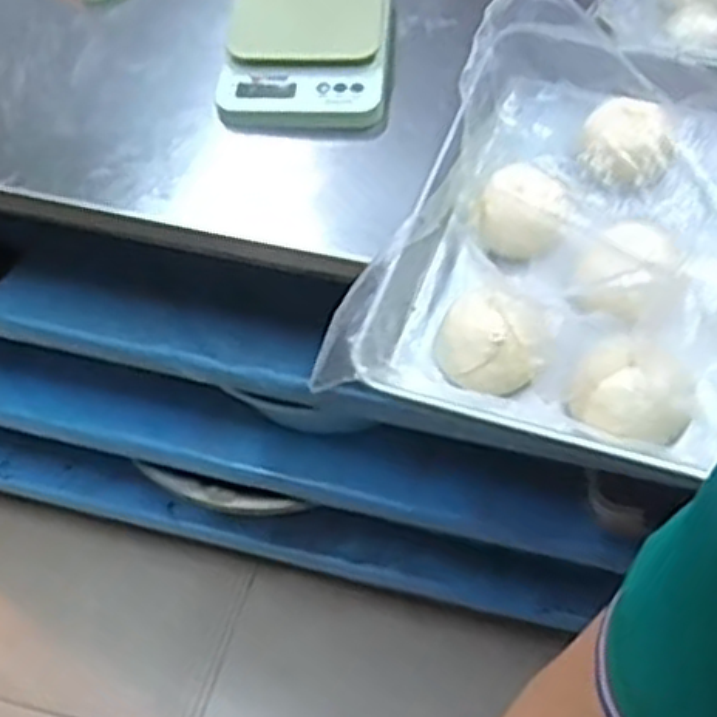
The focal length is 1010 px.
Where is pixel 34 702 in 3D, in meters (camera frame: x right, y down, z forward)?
(-0.460, 0.492, 1.499)

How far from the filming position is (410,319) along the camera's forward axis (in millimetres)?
758

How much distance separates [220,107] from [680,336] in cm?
45.2

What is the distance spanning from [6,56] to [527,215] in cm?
53.1

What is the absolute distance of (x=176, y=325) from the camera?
1042 millimetres

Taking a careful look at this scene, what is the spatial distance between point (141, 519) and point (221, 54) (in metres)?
0.76

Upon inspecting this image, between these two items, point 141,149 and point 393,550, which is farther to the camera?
point 393,550

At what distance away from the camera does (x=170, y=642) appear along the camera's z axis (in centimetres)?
149.2

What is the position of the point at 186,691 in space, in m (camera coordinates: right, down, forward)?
(-0.241, 0.471, 1.463)

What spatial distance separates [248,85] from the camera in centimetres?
89.7

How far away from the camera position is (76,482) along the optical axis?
1.46m

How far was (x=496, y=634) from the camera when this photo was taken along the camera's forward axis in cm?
138.3

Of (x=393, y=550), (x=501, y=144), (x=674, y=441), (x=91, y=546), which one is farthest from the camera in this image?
(x=91, y=546)

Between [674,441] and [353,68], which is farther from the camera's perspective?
[353,68]

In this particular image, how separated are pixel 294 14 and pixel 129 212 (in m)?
0.24

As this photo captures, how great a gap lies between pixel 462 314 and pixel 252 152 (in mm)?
273

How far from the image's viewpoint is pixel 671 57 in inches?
32.45

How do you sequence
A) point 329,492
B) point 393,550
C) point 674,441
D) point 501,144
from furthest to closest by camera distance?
point 393,550
point 329,492
point 501,144
point 674,441

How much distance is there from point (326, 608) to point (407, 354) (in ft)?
2.65

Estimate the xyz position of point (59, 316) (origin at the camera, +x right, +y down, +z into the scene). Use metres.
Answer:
(-0.305, -0.044, 1.068)

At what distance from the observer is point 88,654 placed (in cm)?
151.0

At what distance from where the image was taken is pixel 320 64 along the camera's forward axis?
897mm
